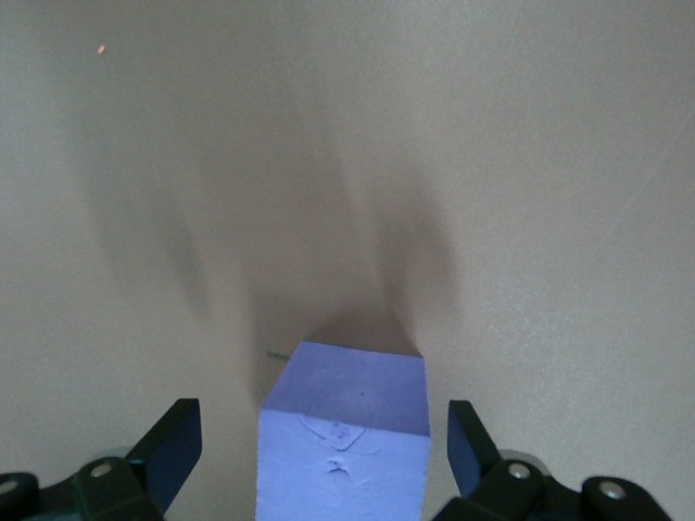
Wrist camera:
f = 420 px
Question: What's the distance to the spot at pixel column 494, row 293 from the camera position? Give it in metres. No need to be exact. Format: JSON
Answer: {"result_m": 0.18}

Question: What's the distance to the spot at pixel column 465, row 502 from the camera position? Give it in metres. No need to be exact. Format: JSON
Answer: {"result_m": 0.09}

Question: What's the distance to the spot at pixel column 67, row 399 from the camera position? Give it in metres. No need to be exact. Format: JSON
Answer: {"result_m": 0.23}

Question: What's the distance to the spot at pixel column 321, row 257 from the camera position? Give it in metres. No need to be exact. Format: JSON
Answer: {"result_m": 0.19}

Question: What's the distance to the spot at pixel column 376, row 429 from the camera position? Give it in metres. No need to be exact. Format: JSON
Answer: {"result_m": 0.14}

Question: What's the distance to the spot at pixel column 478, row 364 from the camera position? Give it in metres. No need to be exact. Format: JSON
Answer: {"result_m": 0.19}

